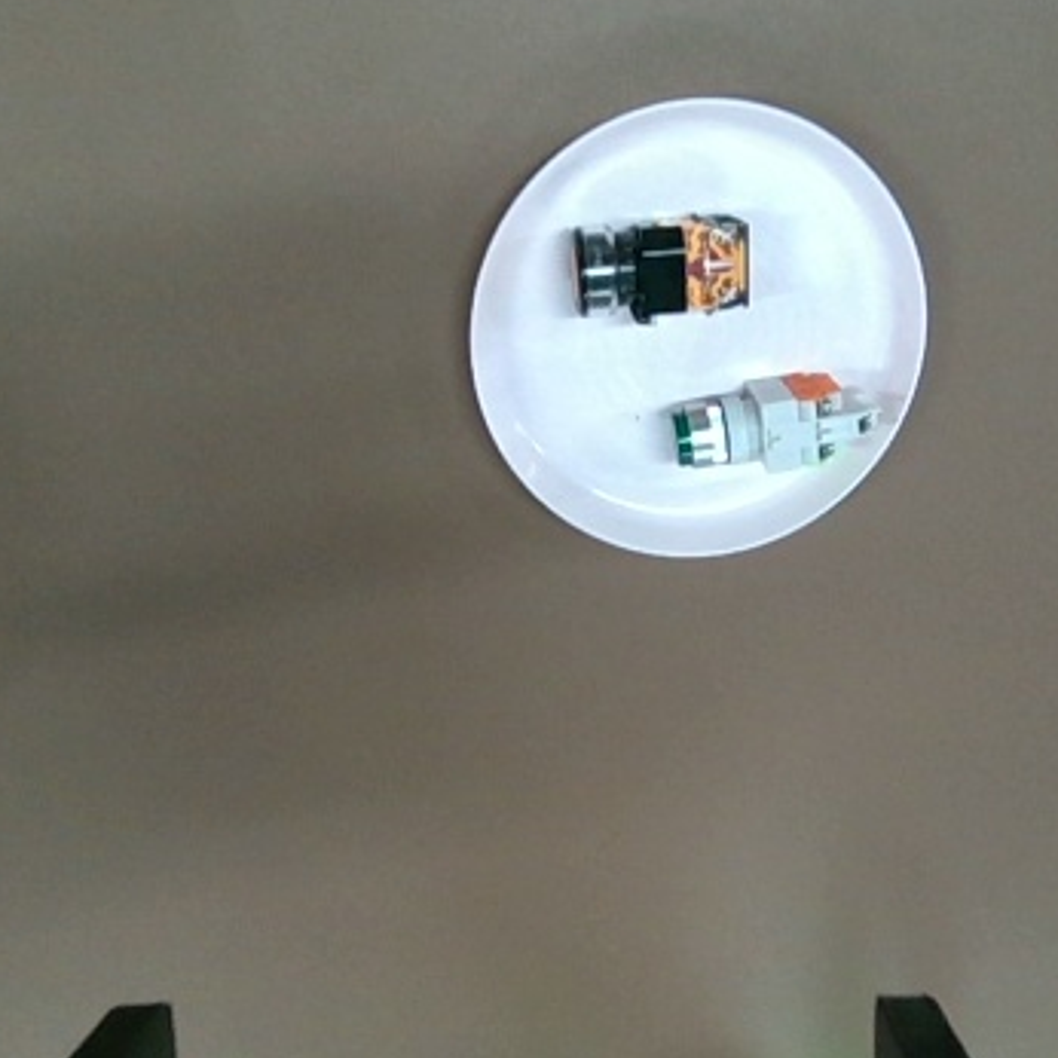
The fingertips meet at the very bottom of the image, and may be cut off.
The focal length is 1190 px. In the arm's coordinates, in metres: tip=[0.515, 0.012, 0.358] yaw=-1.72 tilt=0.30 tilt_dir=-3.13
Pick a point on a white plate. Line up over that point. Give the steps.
White plate: pixel (579, 389)
Going straight down, the gripper lands at: (524, 393)
Offset right in the picture ≈ 0.023 m
Offset up in the picture ≈ -0.001 m
Picture right, in the arm's axes = (cos(yaw), sin(yaw)) = (cos(-1.72), sin(-1.72)) = (-0.149, -0.989)
Picture up, in the arm's axes = (-sin(yaw), cos(yaw)) = (0.989, -0.149)
Move = offset right × picture right + offset up × picture up = 0.023 × (-0.149, -0.989) + (-0.001) × (0.989, -0.149) = (-0.004, -0.023) m
Target = tip + move = (0.515, 0.012) + (-0.004, -0.023) = (0.511, -0.011) m
Distance to move = √((-0.004)² + (-0.023)²) = 0.023 m
Lined up before the move (within 0.02 m)? 0.023 ≥ 0.02, so no
